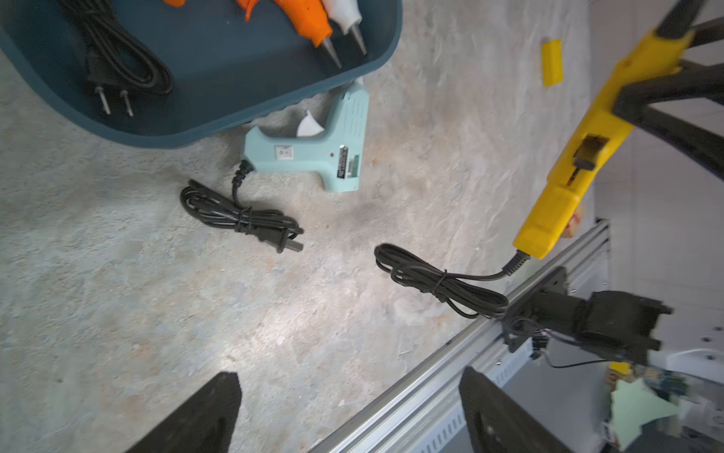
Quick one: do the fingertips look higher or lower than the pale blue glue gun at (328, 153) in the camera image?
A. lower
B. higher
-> A.
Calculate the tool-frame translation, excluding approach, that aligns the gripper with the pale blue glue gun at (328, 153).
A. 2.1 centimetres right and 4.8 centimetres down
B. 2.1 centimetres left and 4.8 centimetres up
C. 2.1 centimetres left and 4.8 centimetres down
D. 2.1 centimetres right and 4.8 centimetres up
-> B.
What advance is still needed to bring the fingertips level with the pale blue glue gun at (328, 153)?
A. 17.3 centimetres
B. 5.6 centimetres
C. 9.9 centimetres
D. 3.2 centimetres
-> A.
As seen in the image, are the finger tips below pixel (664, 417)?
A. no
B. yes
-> A.
